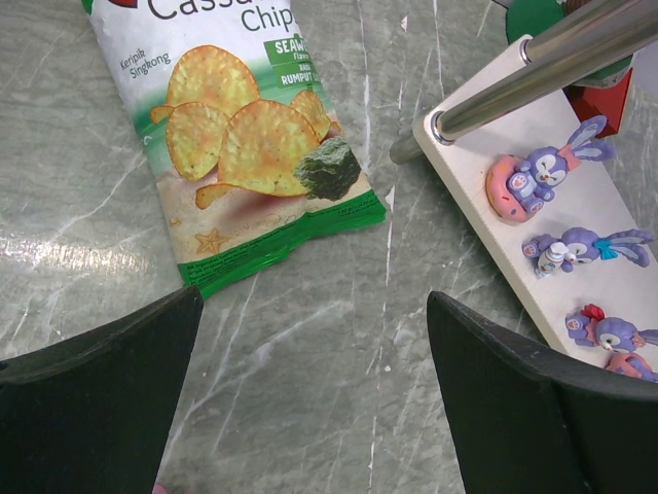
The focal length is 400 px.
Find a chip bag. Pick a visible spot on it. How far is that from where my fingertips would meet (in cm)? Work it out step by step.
Where the fingertips would meet: pixel (311, 297), depth ≈ 14.9 cm
Chip bag: pixel (257, 170), depth ≈ 26.1 cm
Forward = object depth - fingertip depth = 26.1 - 14.9 = 11.2 cm
Right of the fingertips ≈ -4.0 cm
Down from the fingertips ≈ -6.9 cm
Total distance = sqrt(forward^2 + right^2 + down^2) = sqrt(11.2^2 + (-4.0)^2 + (-6.9)^2) = 13.7 cm
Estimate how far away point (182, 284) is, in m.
0.303
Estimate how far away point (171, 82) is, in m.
0.241
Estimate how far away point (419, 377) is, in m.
0.388
